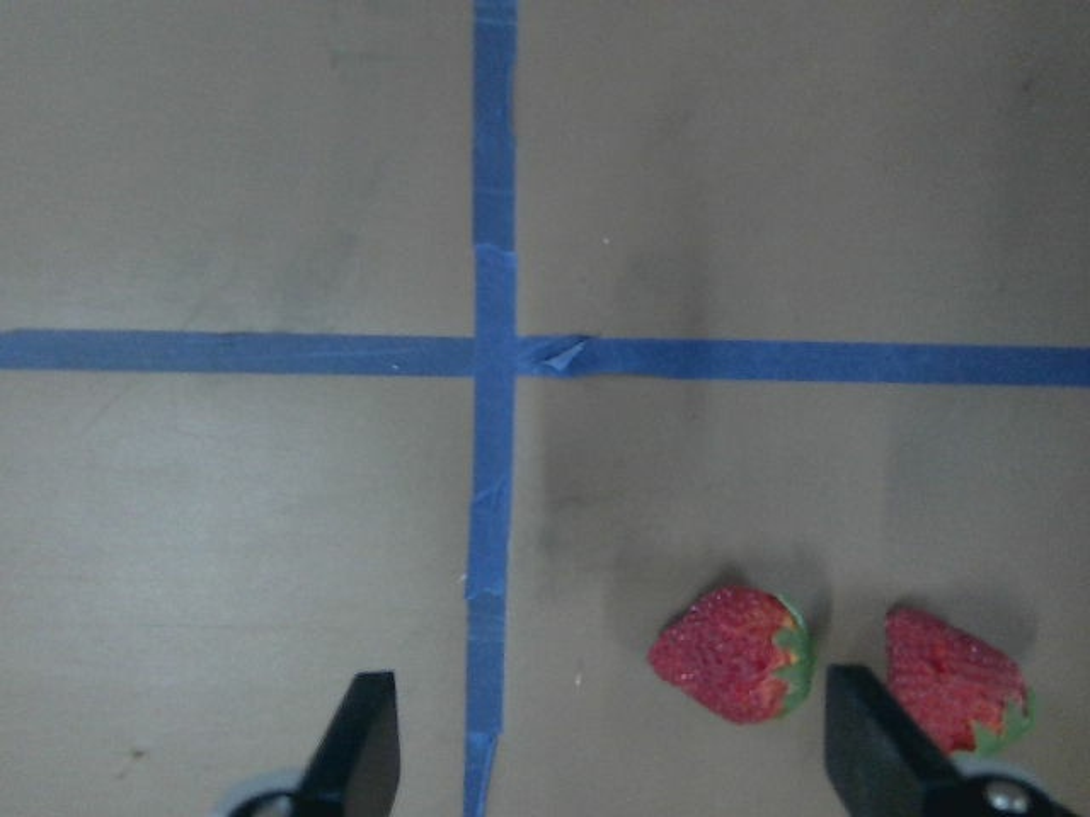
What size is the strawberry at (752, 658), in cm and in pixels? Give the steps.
Real size: about 3.3 cm
Edges: (684, 615), (806, 693)
Apparent size = sqrt((806 - 684)^2 + (693 - 615)^2) = 145 px
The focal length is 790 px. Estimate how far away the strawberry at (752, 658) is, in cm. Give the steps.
Distance = focal length * real size / apparent size = 790 * 3.3 / 145 = 18.0 cm
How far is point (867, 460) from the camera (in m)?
0.200
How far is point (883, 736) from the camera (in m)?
0.122
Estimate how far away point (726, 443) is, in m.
0.199
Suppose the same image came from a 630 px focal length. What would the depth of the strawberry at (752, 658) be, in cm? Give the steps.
Distance = focal length * real size / apparent size = 630 * 3.3 / 145 = 14.3 cm
